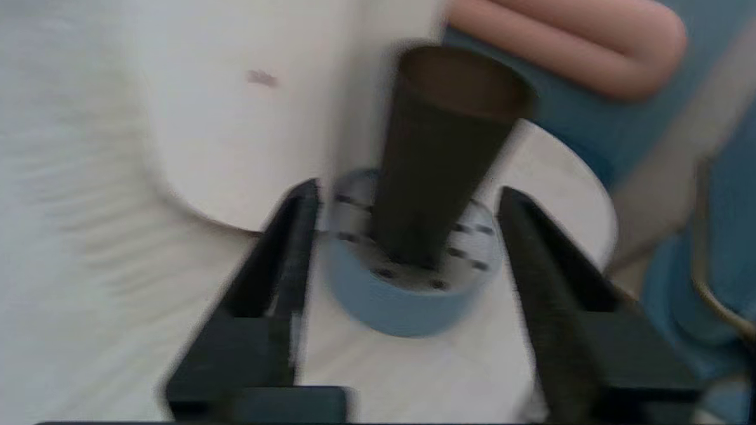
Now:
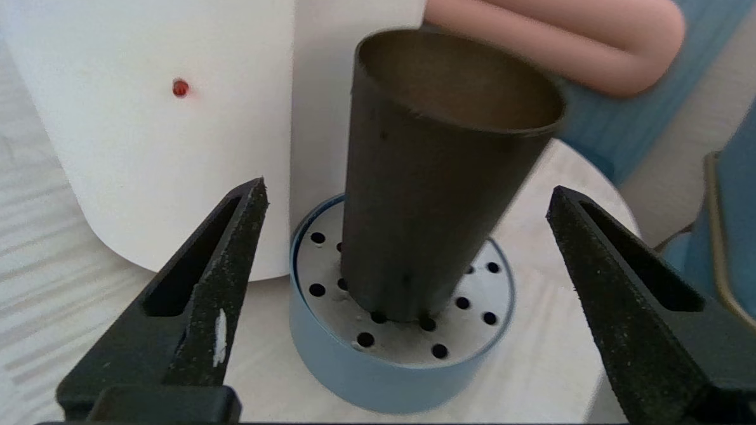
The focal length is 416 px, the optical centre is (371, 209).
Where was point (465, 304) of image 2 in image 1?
[462, 255]
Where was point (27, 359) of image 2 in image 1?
[123, 282]
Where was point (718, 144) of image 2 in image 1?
[711, 148]
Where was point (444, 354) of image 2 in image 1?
[445, 287]
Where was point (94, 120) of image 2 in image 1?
[194, 100]
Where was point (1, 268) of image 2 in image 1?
[94, 215]
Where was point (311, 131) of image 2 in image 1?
[351, 115]
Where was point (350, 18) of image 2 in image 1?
[386, 32]
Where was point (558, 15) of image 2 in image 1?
[565, 19]
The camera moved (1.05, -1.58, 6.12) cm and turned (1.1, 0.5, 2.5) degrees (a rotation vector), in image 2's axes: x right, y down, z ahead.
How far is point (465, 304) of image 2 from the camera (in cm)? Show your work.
Match in image 1: (462, 255)
Lens distortion: small
Without the rotation = (462, 255) rotated by (-1.1, -0.5, -2.5) degrees = (460, 259)
Shift in y = 259 - 304 = -45 px
Pixels from centre = 259 - 209 = 50 px
Depth = (focal length * move down - pixels from centre * move ahead) / shift = (416 * (-1.58) - 50 * 6.12) / (-45) = (-657.28 - 306) / (-45) = -963.28 / (-45) = 21.4 cm
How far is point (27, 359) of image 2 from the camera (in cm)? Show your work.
Match in image 1: (123, 282)
Lens distortion: small
Without the rotation = (123, 282) rotated by (-1.1, -0.5, -2.5) degrees = (121, 302)
Shift in x = 121 - 27 = 94 px
Pixels from centre = 121 - 371 = -250 px
Depth = (focal length * move right - pixels from centre * move ahead) / shift = (416 * 1.05 - (-250) * 6.12) / 94 = (436.8 - (-1530)) / 94 = 1966.8 / 94 = 20.9 cm
